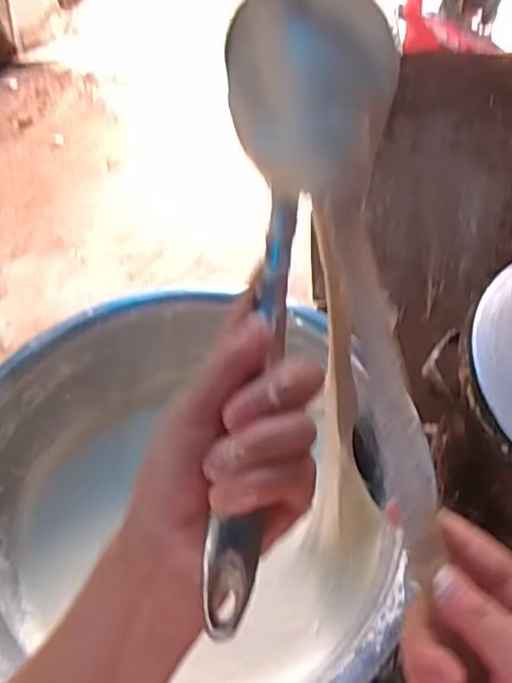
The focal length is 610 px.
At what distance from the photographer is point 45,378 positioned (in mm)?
847

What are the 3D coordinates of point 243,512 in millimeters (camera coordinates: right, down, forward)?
(-3, 71, 255)

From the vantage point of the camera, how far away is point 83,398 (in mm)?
899

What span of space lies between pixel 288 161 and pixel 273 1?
3.42 inches

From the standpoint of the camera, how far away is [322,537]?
772 mm

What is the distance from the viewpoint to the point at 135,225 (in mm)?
2188

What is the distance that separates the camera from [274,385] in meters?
0.264

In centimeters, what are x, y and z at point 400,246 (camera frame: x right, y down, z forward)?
(27.8, -17.9, 111.0)

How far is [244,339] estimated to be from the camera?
0.277m

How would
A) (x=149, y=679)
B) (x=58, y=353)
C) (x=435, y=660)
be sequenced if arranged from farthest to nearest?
(x=58, y=353), (x=149, y=679), (x=435, y=660)

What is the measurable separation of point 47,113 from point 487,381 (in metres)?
2.455

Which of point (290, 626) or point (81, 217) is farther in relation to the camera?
point (81, 217)

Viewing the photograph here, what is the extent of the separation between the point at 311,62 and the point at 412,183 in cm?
73.7

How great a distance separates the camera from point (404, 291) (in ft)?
3.901

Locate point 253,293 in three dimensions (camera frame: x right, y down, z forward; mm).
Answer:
(1, -24, 308)

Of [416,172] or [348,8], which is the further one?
[416,172]

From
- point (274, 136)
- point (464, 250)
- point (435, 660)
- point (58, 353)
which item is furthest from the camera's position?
point (464, 250)

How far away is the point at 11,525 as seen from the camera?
83.0 cm

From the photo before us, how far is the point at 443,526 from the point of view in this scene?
296mm

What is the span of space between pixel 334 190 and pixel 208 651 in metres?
0.603

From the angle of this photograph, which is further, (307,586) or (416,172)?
(416,172)

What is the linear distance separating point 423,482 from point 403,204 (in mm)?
829

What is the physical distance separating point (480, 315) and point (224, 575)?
536mm
